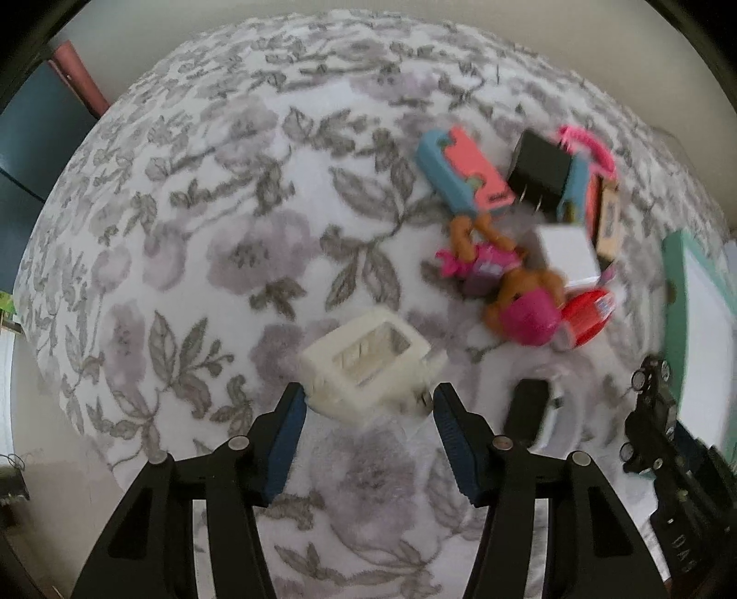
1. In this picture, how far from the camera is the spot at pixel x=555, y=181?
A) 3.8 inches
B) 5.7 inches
B) 5.7 inches
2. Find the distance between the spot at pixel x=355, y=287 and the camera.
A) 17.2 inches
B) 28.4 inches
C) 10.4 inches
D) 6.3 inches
D) 6.3 inches
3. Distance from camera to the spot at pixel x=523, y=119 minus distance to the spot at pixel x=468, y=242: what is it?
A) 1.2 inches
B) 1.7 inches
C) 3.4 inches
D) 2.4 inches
B) 1.7 inches
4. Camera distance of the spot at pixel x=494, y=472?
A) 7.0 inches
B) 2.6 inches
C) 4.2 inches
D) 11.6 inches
B) 2.6 inches
